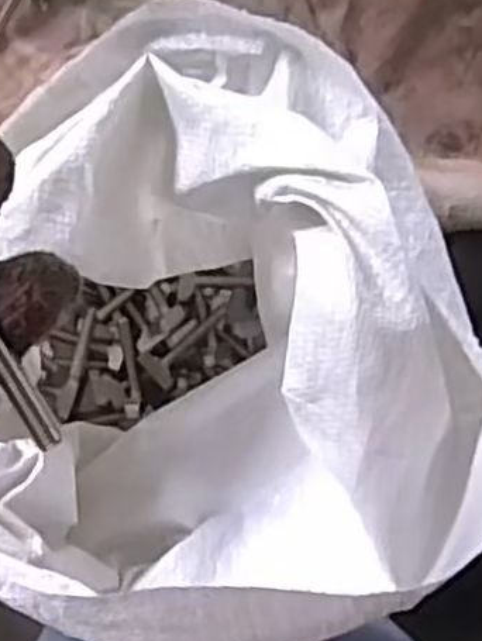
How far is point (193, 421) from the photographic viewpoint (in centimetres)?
48.6

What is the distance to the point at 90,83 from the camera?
1.332ft

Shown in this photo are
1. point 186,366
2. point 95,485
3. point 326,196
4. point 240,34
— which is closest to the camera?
point 326,196

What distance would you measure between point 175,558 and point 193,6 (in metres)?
0.25

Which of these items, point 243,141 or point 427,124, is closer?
point 243,141

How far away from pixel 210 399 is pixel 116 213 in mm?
116

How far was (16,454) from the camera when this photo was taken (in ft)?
1.32

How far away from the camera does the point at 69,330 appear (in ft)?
1.95

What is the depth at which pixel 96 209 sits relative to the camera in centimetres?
39.0

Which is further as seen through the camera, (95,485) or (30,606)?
(95,485)

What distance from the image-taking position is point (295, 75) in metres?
0.40

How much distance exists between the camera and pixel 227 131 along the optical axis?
363 mm

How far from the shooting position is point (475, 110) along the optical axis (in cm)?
62.3

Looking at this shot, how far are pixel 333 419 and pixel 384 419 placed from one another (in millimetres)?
24

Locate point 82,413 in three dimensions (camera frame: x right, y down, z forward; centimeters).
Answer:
(-10.0, 5.8, 59.8)

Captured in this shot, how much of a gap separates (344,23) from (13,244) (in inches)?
12.70

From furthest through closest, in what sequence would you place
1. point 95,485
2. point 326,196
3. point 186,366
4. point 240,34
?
point 186,366, point 95,485, point 240,34, point 326,196

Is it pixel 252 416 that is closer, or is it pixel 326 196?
pixel 326 196

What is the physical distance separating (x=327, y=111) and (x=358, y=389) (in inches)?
4.59

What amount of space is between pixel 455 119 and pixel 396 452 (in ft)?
1.01

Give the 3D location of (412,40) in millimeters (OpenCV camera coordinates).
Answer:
(105, -174, 613)

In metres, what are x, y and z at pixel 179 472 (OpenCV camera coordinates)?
(-0.031, 0.076, 0.481)

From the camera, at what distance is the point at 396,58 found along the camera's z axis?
613 millimetres
